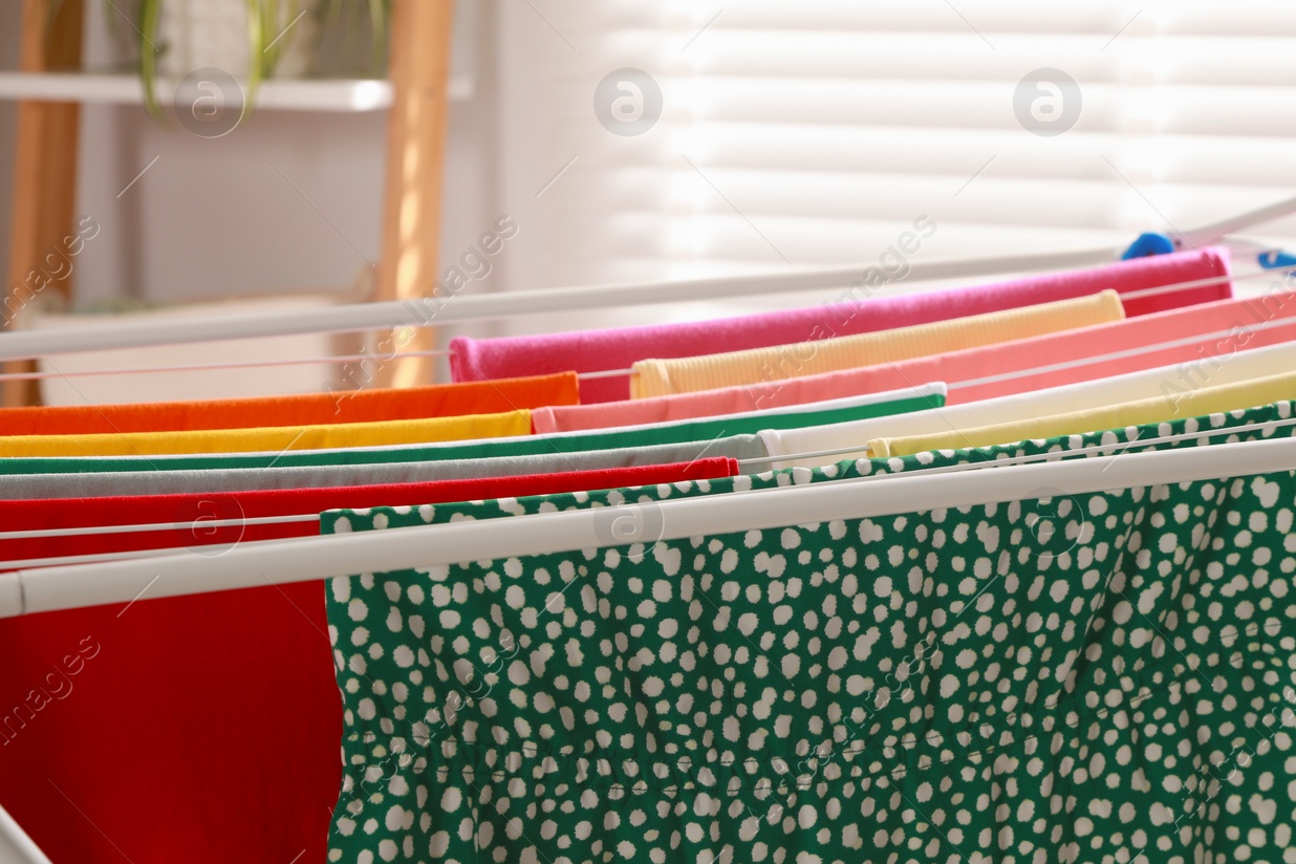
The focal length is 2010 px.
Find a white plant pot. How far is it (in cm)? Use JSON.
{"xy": [223, 17], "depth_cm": 161.1}
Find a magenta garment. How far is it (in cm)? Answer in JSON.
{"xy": [830, 321], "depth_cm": 107.2}
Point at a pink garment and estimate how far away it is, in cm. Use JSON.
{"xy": [1028, 354], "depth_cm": 104.8}
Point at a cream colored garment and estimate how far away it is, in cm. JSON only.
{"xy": [1101, 393], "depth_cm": 97.8}
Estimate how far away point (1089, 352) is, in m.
1.05
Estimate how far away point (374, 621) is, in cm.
84.3
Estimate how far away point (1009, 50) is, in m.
1.72
